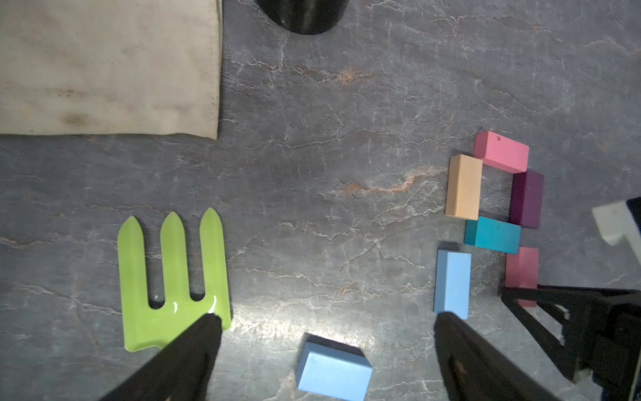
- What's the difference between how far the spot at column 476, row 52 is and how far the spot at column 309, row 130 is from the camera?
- 5.4 centimetres
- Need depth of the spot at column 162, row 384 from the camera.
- 6.5 centimetres
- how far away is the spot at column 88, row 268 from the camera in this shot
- 15.7 centimetres
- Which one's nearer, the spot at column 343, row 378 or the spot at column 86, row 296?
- the spot at column 86, row 296
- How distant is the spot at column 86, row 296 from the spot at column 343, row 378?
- 20.0 centimetres
